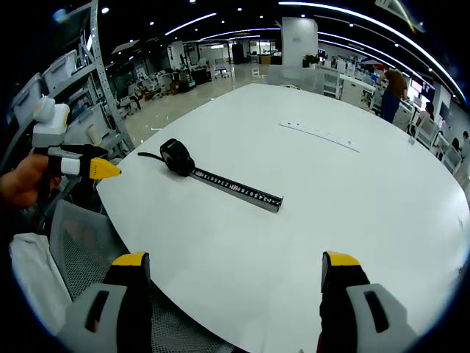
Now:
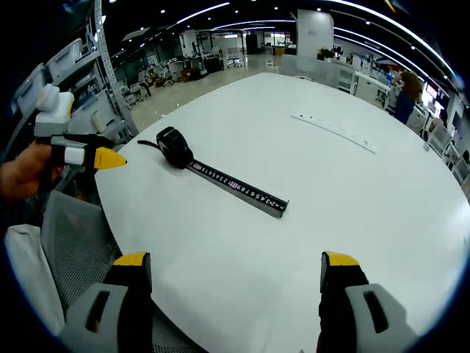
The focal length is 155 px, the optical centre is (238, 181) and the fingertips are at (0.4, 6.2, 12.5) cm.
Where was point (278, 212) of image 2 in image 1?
[275, 207]
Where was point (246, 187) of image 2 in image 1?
[245, 188]
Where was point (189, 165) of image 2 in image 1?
[192, 173]
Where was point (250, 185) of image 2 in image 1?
[248, 187]
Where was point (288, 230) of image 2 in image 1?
[284, 222]
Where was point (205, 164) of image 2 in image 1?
[207, 171]
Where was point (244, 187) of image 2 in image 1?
[244, 189]
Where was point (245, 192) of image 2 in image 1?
[245, 192]
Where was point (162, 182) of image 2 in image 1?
[166, 189]
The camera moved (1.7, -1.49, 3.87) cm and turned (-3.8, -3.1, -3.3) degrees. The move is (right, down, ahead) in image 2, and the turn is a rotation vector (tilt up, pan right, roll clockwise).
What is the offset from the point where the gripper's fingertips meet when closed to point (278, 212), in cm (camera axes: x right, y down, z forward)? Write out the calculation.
Same point in image 1: (275, 207)
Lens distortion: small
With the camera's turn undone = (275, 207) rotated by (3.8, 3.1, 3.3) degrees = (282, 199)
Shift in y = 199 - 212 = -13 px
Pixels from centre = 199 - 181 = 18 px
Depth = (focal length * move down - pixels from centre * move ahead) / shift = (155 * (-1.49) - 18 * 3.87) / (-13) = (-230.95 - 69.66) / (-13) = -300.61 / (-13) = 23.1 cm
Right of the camera: about 6.3 cm
Down from the camera: about 4.9 cm
Offset = (right, down, depth) - fingertips = (6.3, 4.9, 23.1) - (0.4, 6.2, 12.5) = (5.9, -1.3, 10.6) cm
Would the fingertips close on that exact spot? no
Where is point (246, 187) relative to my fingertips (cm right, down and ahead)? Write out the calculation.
Same point in image 1: (245, 188)
Lens distortion: small
With the camera's turn undone = (245, 188) rotated by (3.8, 3.1, 3.3) degrees = (253, 178)
Shift in y = 178 - 187 = -9 px, too small to triangulate
Estimated depth: about 27.5 cm
Right of the camera = (x - centre x) * depth / focal length = (246 - 238) * 27.5 / 155 = 1.4 cm
Down from the camera = (y - centre y) * depth / focal length = (187 - 181) * 27.5 / 155 = 1.1 cm
Offset = (right, down, depth) - fingertips = (1.4, 1.1, 27.5) - (0.4, 6.2, 12.5) = (1.0, -5.1, 15.0) cm
Would the fingertips close on that exact spot? no
